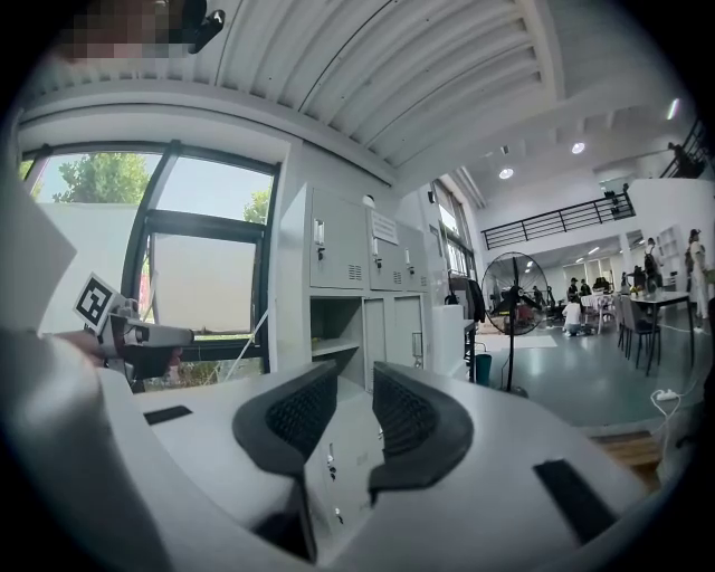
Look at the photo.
Operator: Depth of the point at (372, 251) from the viewer?
(A) 56 centimeters
(B) 80 centimeters
Robot: (B) 80 centimeters
Operator: Please compare the point at (406, 193) and the point at (508, 223) and say which is nearer to the camera.
(A) the point at (406, 193)
(B) the point at (508, 223)
Robot: (A) the point at (406, 193)
Operator: distance camera the point at (234, 255)
(A) 61 centimeters
(B) 107 centimeters
(C) 34 centimeters
(D) 188 centimeters
Robot: (B) 107 centimeters
Operator: How far is the point at (351, 169) from where the picture was taken?
(A) 83 centimeters
(B) 149 centimeters
Robot: (B) 149 centimeters
Operator: I'd like the distance from the camera to the point at (282, 385).
(A) 2 centimeters
(B) 7 centimeters
(C) 3 centimeters
(D) 1 centimeter
Robot: (B) 7 centimeters
Operator: What depth does the camera see the point at (250, 144) at?
(A) 168 centimeters
(B) 61 centimeters
(C) 101 centimeters
Robot: (C) 101 centimeters
Operator: How far is it from the point at (250, 144) over to the point at (351, 169)?
(A) 49 centimeters
(B) 177 centimeters
(C) 26 centimeters
(D) 94 centimeters
Robot: (D) 94 centimeters
